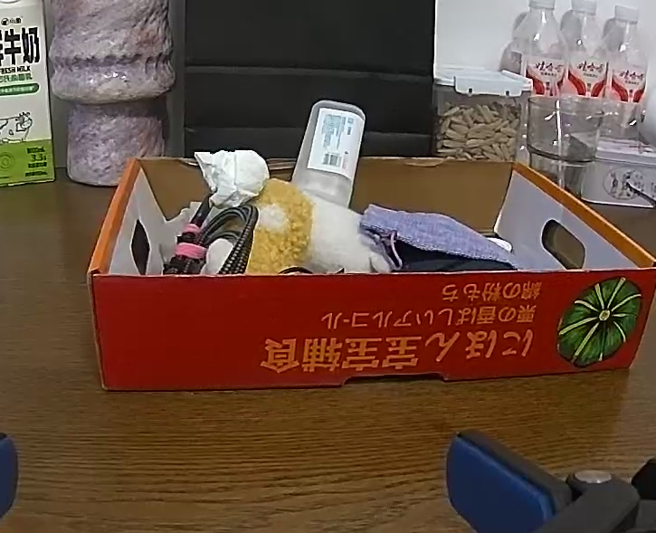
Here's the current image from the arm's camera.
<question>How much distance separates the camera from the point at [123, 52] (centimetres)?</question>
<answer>around 62.6 centimetres</answer>
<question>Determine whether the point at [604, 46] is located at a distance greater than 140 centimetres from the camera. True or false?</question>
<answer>false</answer>
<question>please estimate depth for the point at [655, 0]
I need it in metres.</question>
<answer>around 0.776 metres</answer>
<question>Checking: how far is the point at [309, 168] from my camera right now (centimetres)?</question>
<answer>around 46.7 centimetres</answer>
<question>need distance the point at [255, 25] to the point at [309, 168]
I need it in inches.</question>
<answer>around 10.0 inches</answer>
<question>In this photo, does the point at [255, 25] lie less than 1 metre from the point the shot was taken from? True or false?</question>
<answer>true</answer>
